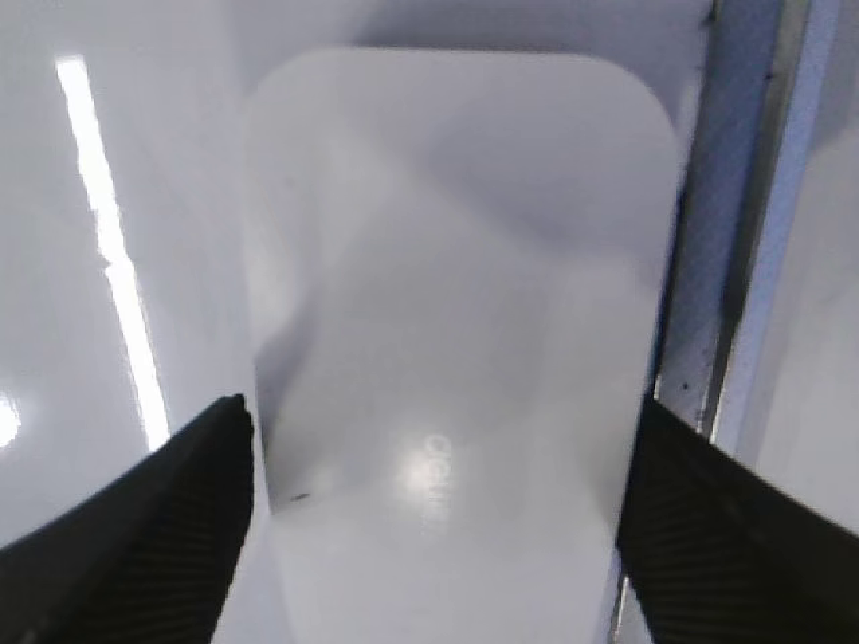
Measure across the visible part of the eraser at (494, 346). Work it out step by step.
True size ≈ 5.9 cm
Opposite edges: (261, 346), (651, 346)
Apparent size = 651 - 261 = 390 px
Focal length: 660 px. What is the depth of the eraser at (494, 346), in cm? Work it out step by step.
Depth = focal length · true size / apparent size = 660 · 5.9 / 390 = 10.0 cm
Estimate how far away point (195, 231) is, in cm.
13.8
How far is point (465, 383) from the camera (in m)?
0.10
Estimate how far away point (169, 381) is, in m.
0.16
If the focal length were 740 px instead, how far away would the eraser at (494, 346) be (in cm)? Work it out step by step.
Depth = focal length · true size / apparent size = 740 · 5.9 / 390 = 11.2 cm
